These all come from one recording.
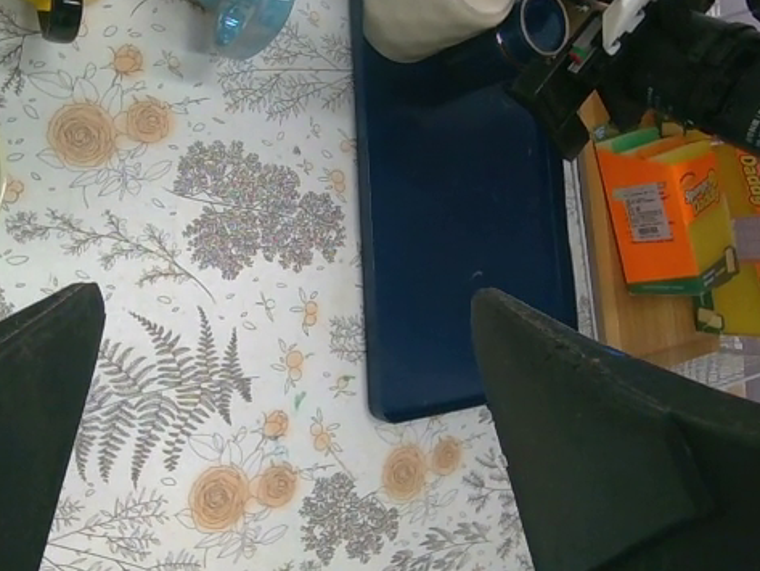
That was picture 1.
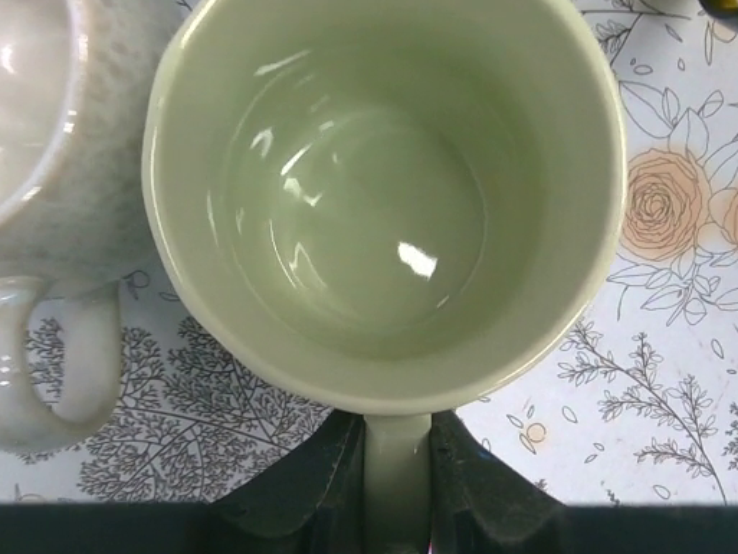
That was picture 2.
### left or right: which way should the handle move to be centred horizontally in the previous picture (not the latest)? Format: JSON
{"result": "right"}

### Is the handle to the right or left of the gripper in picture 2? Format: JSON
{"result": "left"}

